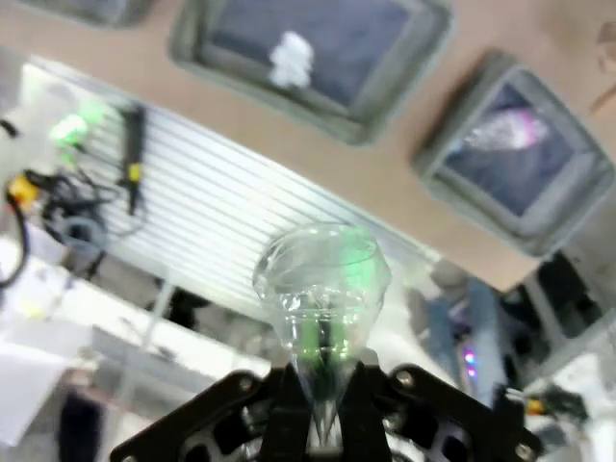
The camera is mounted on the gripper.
camera-to-surface at 132,75 distance ... 44 centimeters.
viewer distance to the surface at 339,77 ... 43 centimeters.
farther from lens, the surface at 152,30 or the surface at 395,281 ... The surface at 395,281.
distance between the surface at 339,77 and the surface at 132,75 ... 30 centimeters.
the surface at 164,224 depth from viewpoint ... 78 centimeters.
camera depth of the surface at 89,216 ... 76 centimeters.
